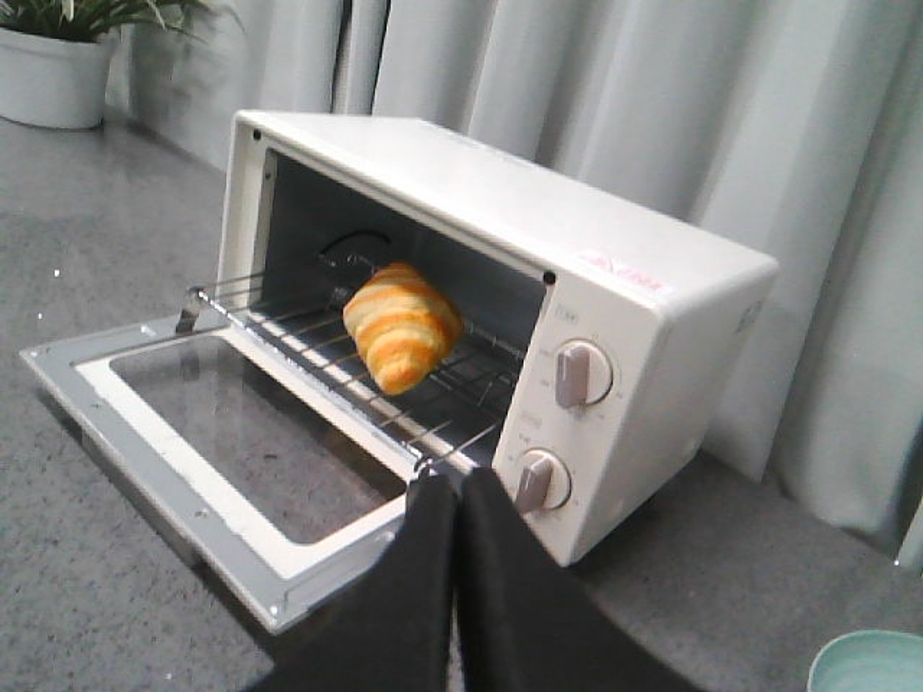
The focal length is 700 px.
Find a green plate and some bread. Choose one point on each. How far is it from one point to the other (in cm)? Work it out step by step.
Green plate: pixel (873, 659), depth ≈ 45.5 cm
Bread: pixel (401, 323), depth ≈ 47.0 cm
Difference in the image plane ≈ 37.2 cm
Depth difference = 47.0 - 45.5 = 1.5 cm
Total distance = sqrt(difference in the image plane^2 + depth difference^2) = sqrt(37.2^2 + 1.5^2) = 37.2 cm
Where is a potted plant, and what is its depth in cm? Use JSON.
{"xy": [55, 42], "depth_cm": 97.9}
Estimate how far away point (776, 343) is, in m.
0.59
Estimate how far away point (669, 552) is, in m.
0.52
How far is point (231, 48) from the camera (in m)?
1.01
